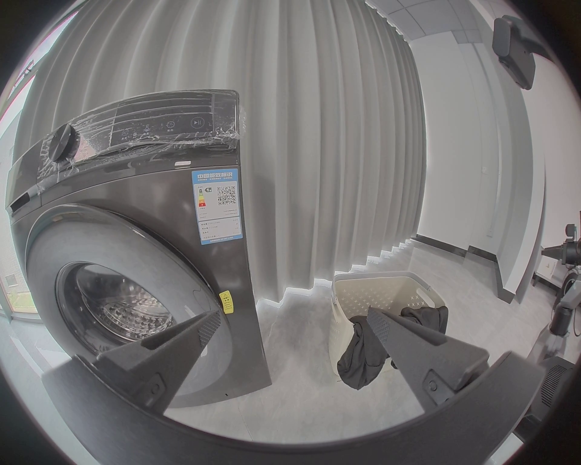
Which is the far one, the spot at pixel <418, 193> or the spot at pixel <248, 313>? Use a full sentence. Answer: Of the two, the spot at pixel <418, 193> and the spot at pixel <248, 313>, the farther is the spot at pixel <418, 193>.
Quick one: depth of the spot at pixel <362, 184>? Use a full sentence. Answer: Along the camera's viewing axis, the spot at pixel <362, 184> is 1020mm out.
Range to the spot at pixel <272, 269>? Use a full sentence. Answer: Looking through the camera, the spot at pixel <272, 269> is about 825mm away.
